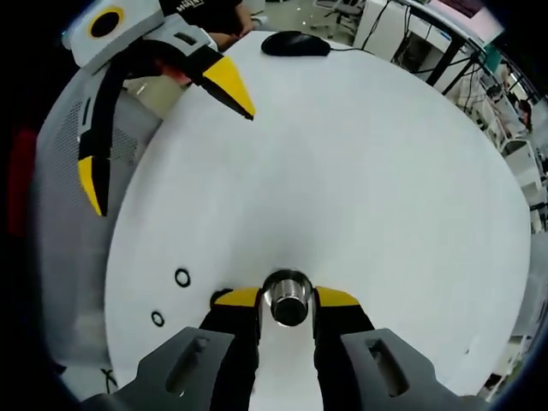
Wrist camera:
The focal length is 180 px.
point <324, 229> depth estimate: 151 mm
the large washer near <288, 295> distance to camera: 83 mm
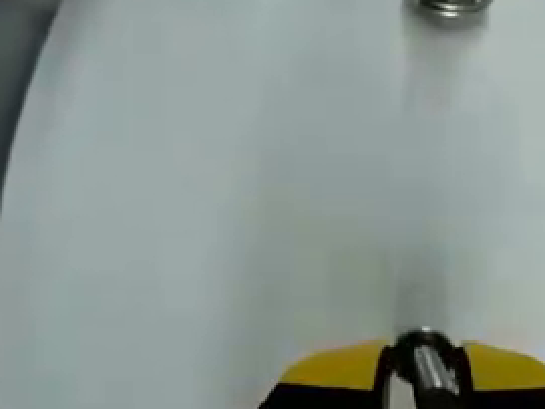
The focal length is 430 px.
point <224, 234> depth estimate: 156 mm
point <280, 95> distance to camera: 159 mm
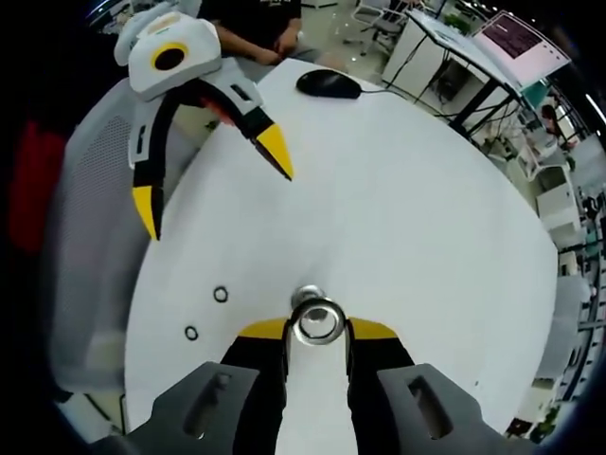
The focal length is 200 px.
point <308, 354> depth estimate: 194 mm
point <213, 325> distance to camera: 190 mm
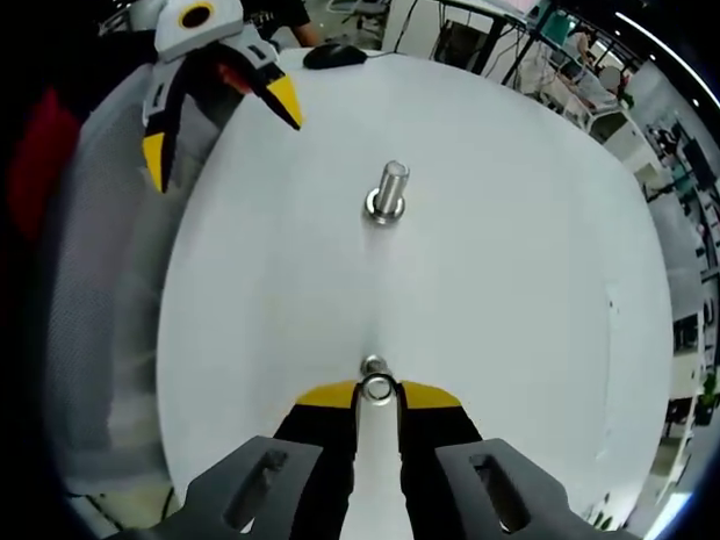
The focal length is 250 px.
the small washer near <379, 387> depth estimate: 125 mm
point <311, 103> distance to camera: 272 mm
